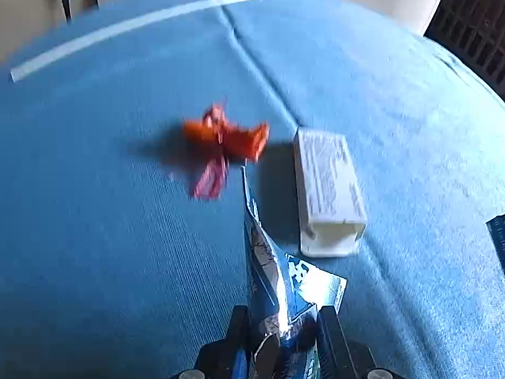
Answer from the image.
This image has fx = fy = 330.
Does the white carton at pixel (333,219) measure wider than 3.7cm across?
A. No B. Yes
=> B
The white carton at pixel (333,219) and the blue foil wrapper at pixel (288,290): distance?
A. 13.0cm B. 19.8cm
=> A
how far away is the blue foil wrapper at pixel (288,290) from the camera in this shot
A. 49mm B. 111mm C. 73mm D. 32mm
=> B
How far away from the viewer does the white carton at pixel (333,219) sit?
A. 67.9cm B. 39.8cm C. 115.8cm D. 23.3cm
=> D
